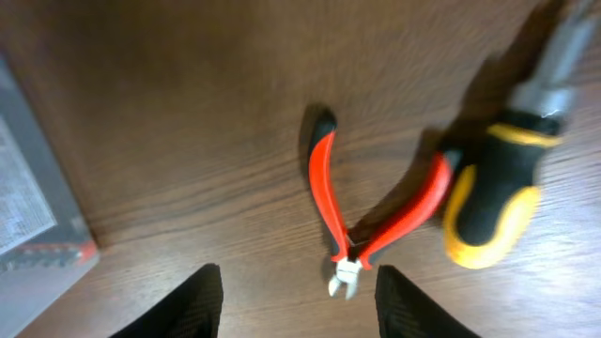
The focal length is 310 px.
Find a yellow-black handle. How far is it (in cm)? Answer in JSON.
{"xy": [495, 195], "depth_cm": 12.6}
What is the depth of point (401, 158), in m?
0.16
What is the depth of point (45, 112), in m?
0.19
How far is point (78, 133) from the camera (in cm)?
19.0
